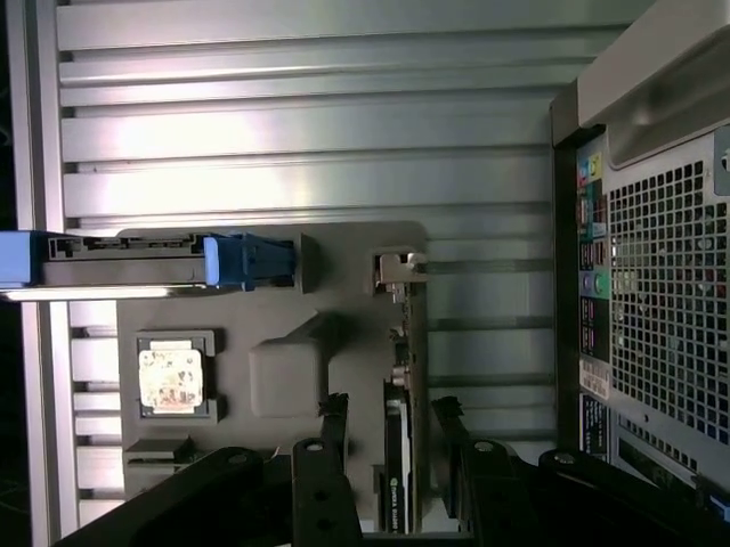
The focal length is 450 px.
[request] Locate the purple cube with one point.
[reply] can't see any purple cube
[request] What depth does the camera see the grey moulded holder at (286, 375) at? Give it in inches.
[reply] 6.7 in
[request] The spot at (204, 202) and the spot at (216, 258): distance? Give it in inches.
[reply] 7.3 in
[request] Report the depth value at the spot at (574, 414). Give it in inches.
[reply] 11.6 in
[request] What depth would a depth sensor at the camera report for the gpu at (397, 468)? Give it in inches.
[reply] 9.3 in
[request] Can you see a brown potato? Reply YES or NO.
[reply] NO
